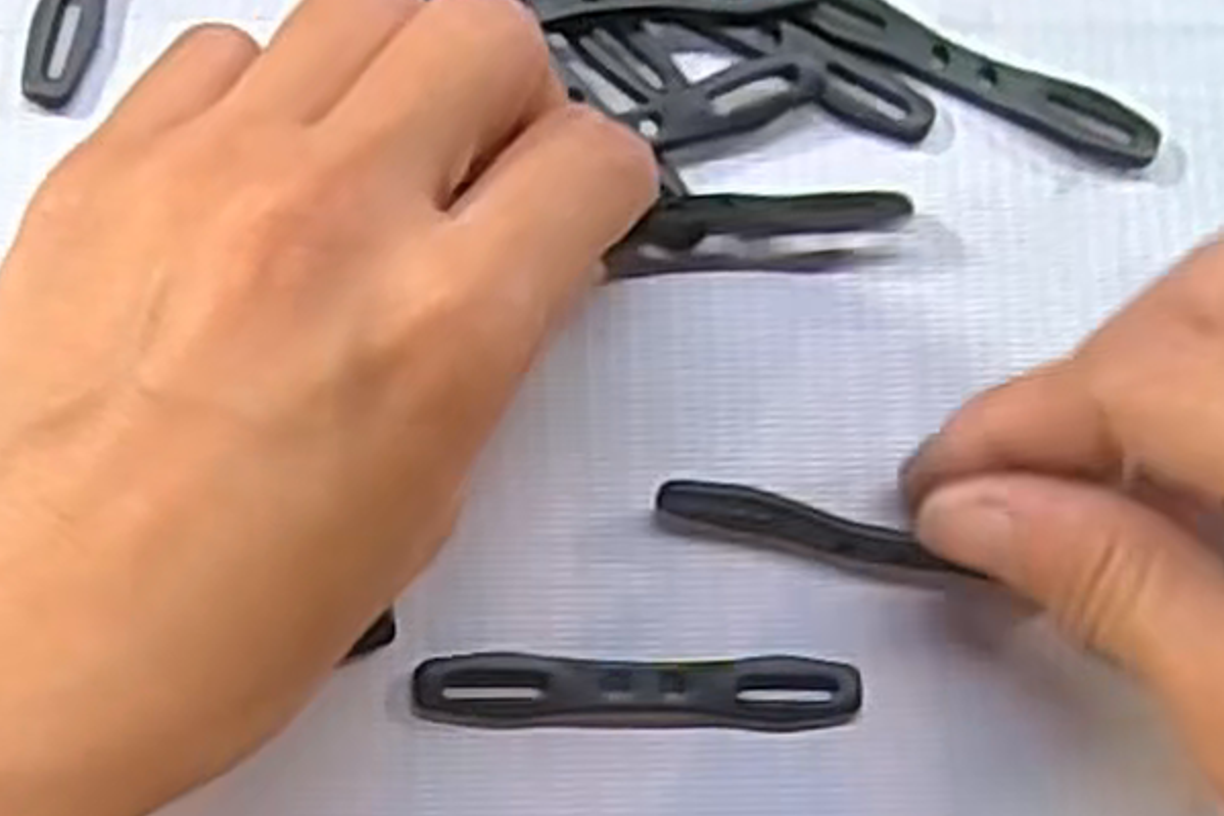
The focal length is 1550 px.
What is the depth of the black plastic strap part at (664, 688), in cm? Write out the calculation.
Opposite edges: (409, 691), (862, 696)
Real size ≈ 7.1 cm
Size in pixels = √((862 − 409)² + (696 − 691)²) = 453 px
Distance from the camera = focal length × real size / size in pixels = 1550 × 7.1 / 453 = 24.3 cm
